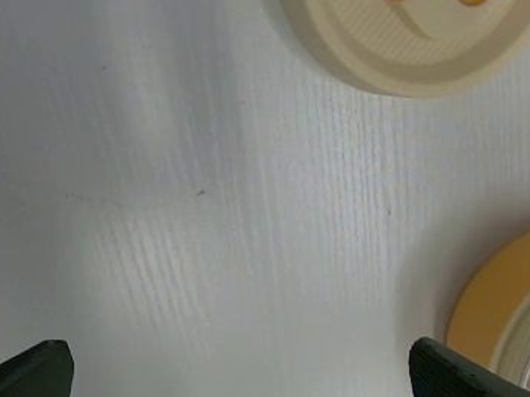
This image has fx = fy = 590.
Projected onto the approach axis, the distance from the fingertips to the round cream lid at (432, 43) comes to 13.3 centimeters.
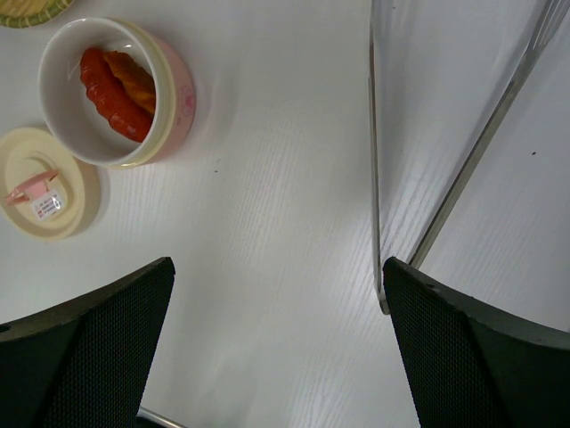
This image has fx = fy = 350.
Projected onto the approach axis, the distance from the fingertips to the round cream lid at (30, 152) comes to 18.9 centimeters.
